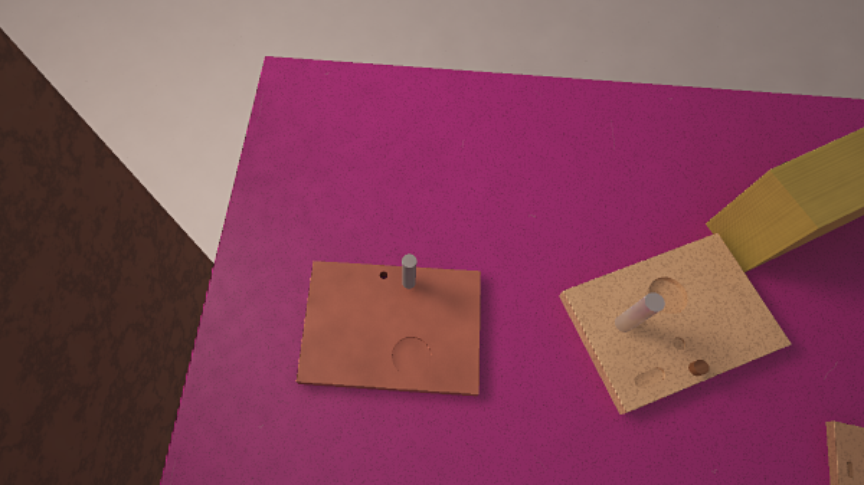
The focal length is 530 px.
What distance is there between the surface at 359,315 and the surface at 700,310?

31.7 centimetres

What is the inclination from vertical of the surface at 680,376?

90 degrees

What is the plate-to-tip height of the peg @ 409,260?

5.6 centimetres

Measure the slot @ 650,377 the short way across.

1.2 centimetres

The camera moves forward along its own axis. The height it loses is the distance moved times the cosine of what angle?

24 degrees

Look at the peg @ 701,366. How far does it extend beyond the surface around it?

1.0 centimetres

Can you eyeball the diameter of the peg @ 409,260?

1.3 centimetres

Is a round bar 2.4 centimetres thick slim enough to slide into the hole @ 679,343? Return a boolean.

false

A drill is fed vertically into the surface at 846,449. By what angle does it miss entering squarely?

0 degrees

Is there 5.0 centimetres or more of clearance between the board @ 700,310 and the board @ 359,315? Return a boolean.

true

